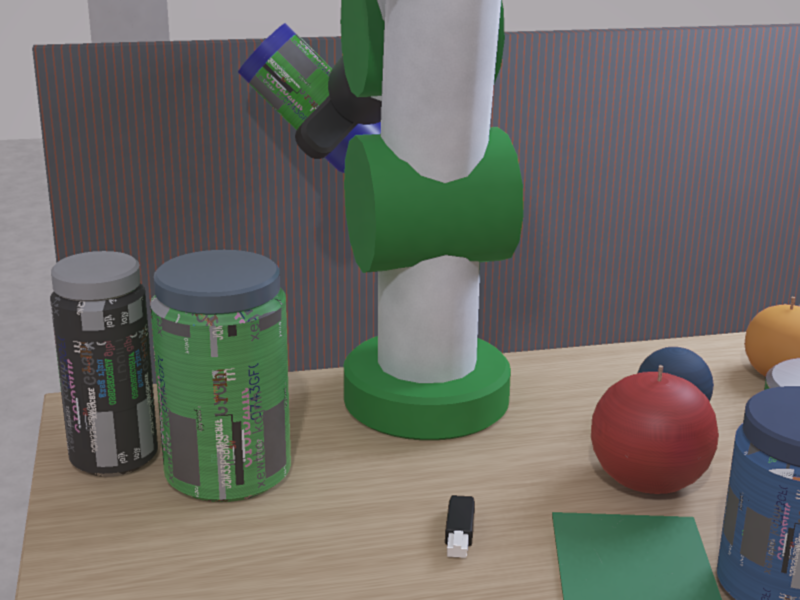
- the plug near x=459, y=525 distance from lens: 70.2cm
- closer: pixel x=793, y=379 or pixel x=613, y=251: Pixel x=793, y=379
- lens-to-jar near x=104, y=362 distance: 73.4cm
